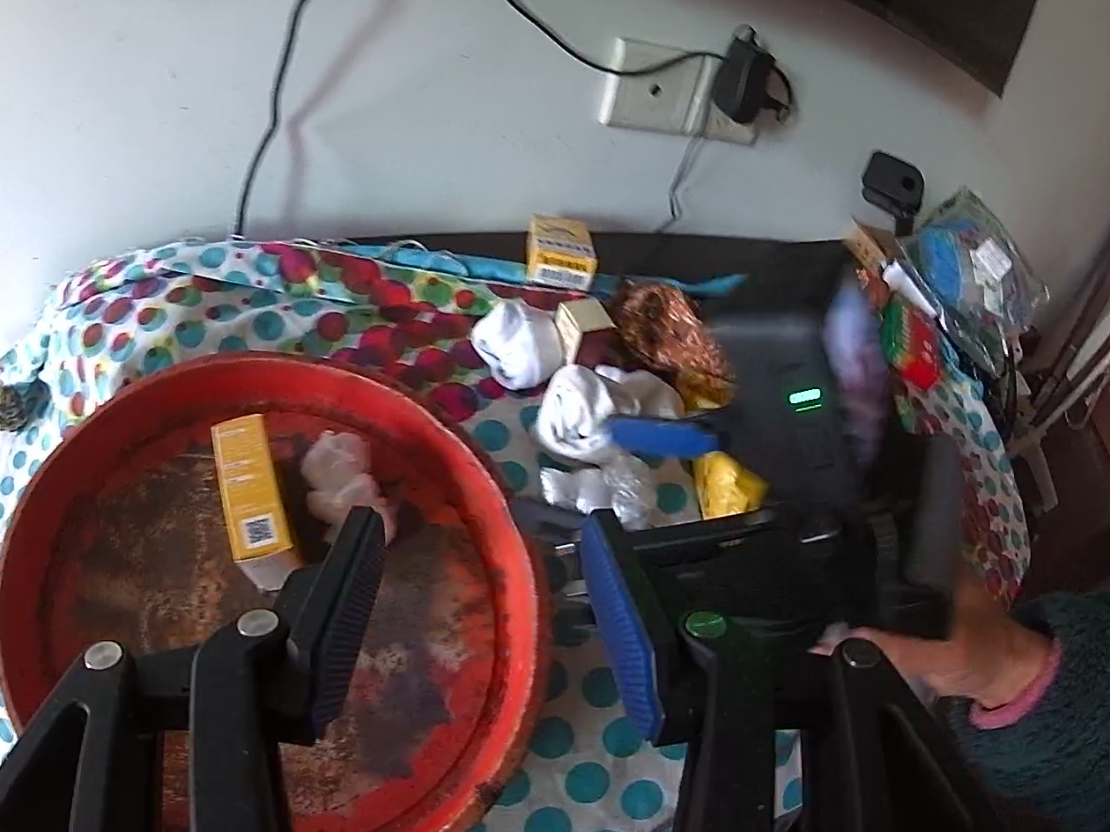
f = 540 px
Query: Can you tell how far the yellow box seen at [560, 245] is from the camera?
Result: About 43 cm.
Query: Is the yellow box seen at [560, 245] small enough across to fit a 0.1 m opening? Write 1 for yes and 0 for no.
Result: 1
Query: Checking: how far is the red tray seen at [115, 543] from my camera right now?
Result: Approximately 27 cm.
